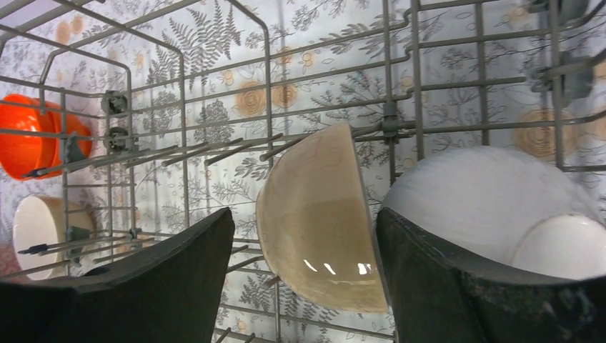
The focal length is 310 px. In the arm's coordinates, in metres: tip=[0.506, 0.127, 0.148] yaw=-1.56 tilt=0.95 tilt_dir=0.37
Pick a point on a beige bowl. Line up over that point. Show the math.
Beige bowl: at (314, 224)
Where the gripper would land: (304, 213)
Error right in the image ≈ 0.006 m
Error up in the image ≈ -0.005 m
Image right, in the arm's axes = (cos(yaw), sin(yaw)) = (cos(-1.56), sin(-1.56)) = (0.011, -1.000)
Image up, in the arm's axes = (-sin(yaw), cos(yaw)) = (1.000, 0.011)
Move = error right × image right + error up × image up = 0.006 × (0.011, -1.000) + (-0.005) × (1.000, 0.011) = (-0.005, -0.006) m
Goal = tip + move = (0.506, 0.127) + (-0.005, -0.006) = (0.501, 0.121) m
Length of the move = √((-0.005)² + (-0.006)²) = 0.008 m
Already lined up (within 0.02 m)? 0.008 < 0.02, so yes
